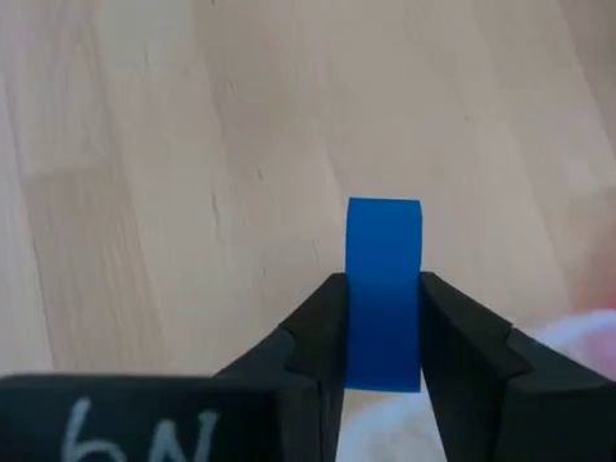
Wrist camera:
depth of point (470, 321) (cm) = 7.8
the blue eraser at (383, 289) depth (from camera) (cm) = 9.9
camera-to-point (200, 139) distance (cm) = 20.3
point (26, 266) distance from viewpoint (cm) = 19.3
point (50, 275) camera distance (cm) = 19.3
